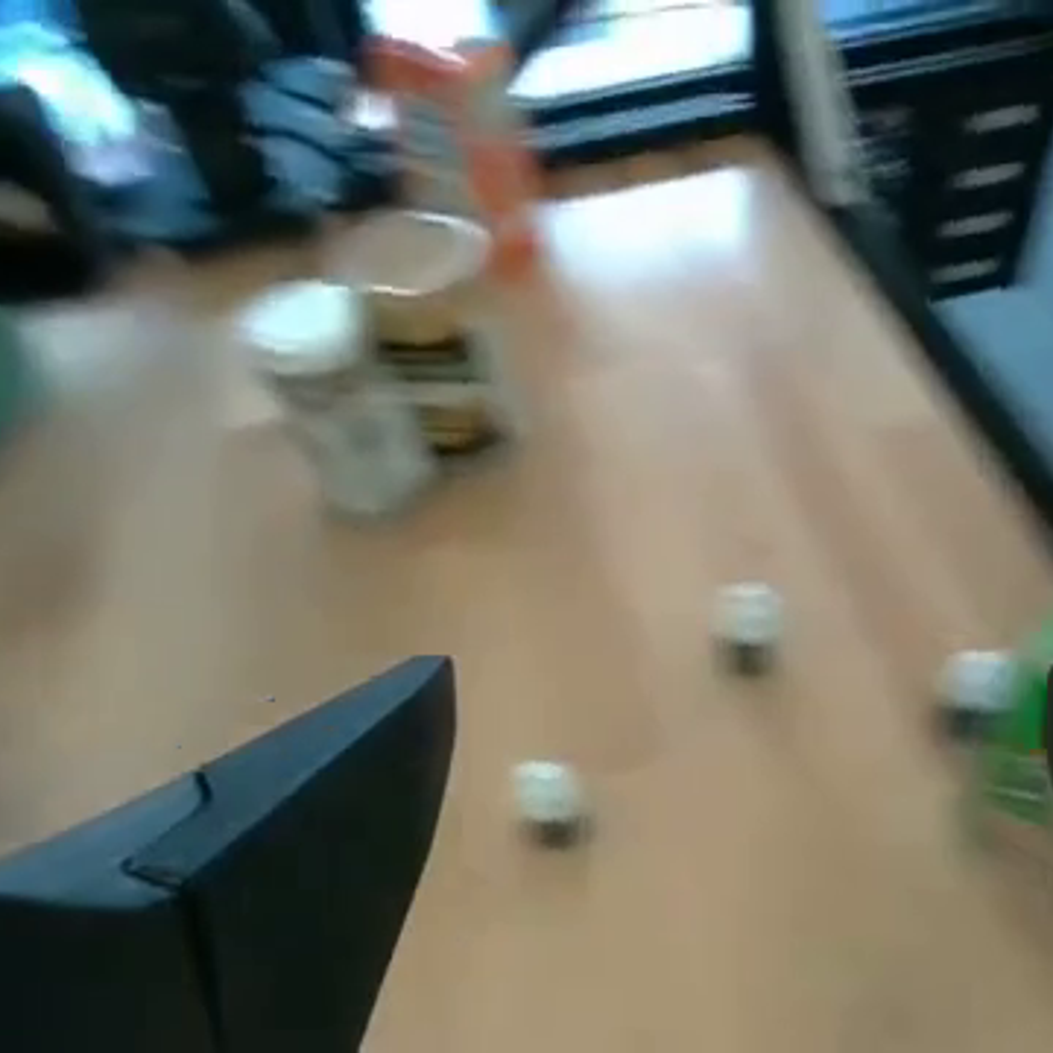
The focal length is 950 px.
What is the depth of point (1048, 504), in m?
0.43
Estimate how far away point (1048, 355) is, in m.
1.74
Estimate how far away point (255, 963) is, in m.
0.07
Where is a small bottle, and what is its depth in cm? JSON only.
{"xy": [352, 428], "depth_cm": 40.7}
